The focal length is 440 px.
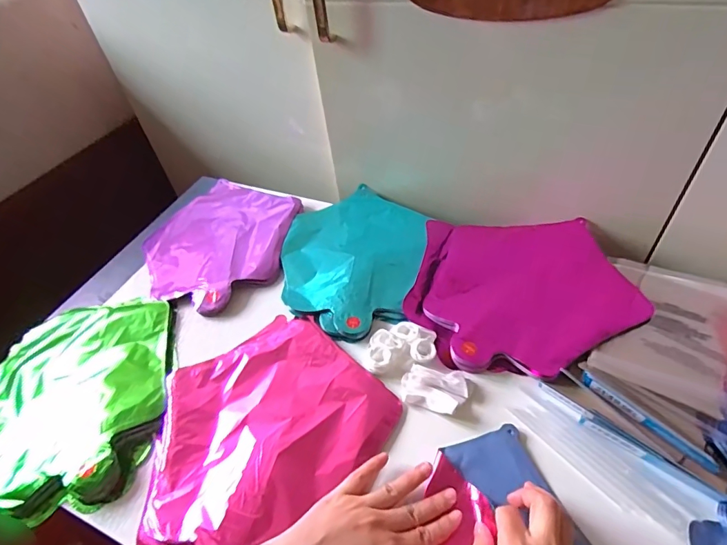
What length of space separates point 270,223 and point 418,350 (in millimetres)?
309

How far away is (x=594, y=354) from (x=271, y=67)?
45.54 inches

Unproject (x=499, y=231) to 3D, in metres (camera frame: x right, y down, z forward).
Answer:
(0.186, -0.056, 0.599)

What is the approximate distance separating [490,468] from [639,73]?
1.888ft

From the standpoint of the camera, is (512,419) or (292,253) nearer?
(512,419)

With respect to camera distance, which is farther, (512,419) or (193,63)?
(193,63)

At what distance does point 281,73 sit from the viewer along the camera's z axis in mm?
1271

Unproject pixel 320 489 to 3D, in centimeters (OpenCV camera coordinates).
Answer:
(-3.8, 19.3, 39.0)

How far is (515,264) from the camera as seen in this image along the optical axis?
557 millimetres

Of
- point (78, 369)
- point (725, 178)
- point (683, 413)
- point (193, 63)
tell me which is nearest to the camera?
point (683, 413)

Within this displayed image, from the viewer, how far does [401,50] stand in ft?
2.04

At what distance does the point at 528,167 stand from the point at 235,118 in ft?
2.82

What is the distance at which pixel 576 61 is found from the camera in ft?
2.11

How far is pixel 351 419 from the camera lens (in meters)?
0.43

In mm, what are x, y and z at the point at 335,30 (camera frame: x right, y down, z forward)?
(-34, -296, 535)

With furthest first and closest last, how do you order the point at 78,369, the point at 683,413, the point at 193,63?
the point at 193,63 → the point at 78,369 → the point at 683,413

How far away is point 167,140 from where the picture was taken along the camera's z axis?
1.06 m

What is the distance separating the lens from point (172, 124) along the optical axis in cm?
107.7

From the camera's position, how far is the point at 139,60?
3.125 ft

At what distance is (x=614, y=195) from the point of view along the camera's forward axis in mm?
653

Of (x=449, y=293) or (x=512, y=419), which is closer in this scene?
(x=512, y=419)

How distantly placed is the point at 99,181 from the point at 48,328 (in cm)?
52.7

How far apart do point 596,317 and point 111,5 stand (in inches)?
39.76
